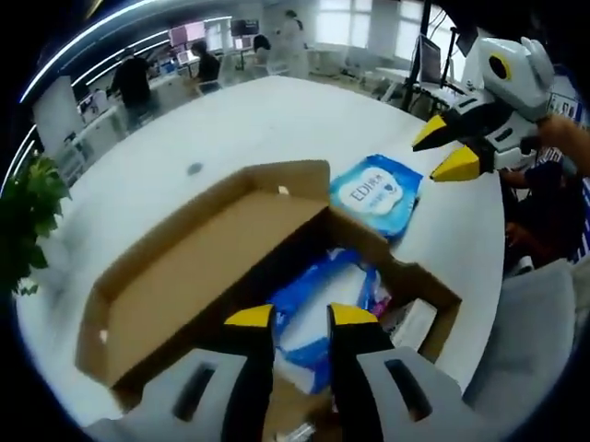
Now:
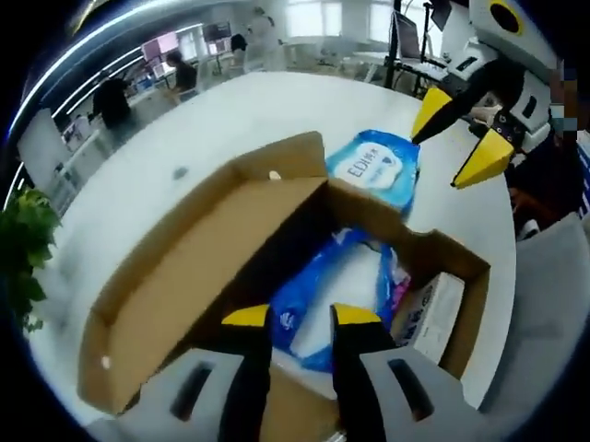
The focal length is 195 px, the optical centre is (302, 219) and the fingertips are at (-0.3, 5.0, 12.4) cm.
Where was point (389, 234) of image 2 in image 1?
[376, 259]
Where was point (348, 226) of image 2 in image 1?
[341, 246]
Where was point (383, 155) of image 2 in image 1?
[386, 182]
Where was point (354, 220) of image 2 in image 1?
[348, 242]
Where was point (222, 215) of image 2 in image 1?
[230, 219]
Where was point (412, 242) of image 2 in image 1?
[395, 269]
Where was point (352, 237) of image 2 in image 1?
[344, 256]
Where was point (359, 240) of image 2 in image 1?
[349, 260]
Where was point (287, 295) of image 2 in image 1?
[281, 298]
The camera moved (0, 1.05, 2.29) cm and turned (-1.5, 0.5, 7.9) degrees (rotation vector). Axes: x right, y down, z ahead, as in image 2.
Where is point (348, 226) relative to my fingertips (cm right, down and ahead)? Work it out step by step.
In image 1: (341, 246)
Lens distortion: small
With the camera's turn undone = (341, 246) rotated by (1.5, -0.5, -7.9) degrees = (342, 235)
Disparity in y = 235 - 226 = 9 px, too small to triangulate
Estimated depth ≈ 16.9 cm
Right of the camera = (x - centre x) * depth / focal length = (348 - 302) * 16.9 / 195 = 4.0 cm
Down from the camera = (y - centre y) * depth / focal length = (226 - 219) * 16.9 / 195 = 0.6 cm
Offset = (right, down, depth) - fingertips = (4.0, 0.6, 16.9) - (-0.3, 5.0, 12.4) = (4.3, -4.4, 4.5) cm
Between the fingers? no
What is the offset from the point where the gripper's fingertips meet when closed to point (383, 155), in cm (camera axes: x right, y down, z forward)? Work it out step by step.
In image 1: (386, 182)
Lens distortion: too large to triangulate
Estimated depth ≈ 24.8 cm
Right of the camera ≈ 11.6 cm
Down from the camera ≈ -9.1 cm
Offset = (right, down, depth) - fingertips = (11.6, -9.1, 24.8) - (-0.3, 5.0, 12.4) = (11.9, -14.1, 12.4) cm
Between the fingers? no
